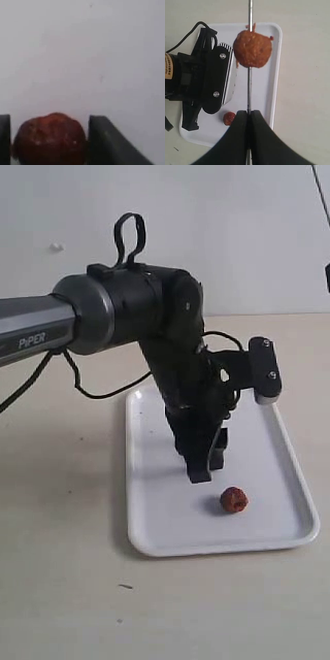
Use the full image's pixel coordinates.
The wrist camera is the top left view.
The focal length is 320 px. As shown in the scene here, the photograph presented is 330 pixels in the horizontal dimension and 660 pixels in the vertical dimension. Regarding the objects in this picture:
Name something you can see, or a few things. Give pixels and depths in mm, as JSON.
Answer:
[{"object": "tray floor", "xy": [37, 29], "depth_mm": 129}]

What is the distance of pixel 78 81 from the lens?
0.13 meters

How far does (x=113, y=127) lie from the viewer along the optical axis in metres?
0.11

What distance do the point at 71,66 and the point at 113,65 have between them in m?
0.02

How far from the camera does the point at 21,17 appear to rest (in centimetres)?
12.8

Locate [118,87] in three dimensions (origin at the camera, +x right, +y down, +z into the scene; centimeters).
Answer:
(1.4, 0.2, 13.2)

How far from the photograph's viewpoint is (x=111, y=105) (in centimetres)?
13.3

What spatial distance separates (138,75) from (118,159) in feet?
0.16

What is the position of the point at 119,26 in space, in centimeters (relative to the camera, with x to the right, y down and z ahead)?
(1.5, -2.2, 12.7)

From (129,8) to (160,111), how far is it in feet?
0.14

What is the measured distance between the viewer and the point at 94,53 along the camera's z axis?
130 millimetres

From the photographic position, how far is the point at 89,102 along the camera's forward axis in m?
0.13

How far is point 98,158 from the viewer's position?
105 mm

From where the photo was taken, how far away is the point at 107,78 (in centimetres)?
13.1
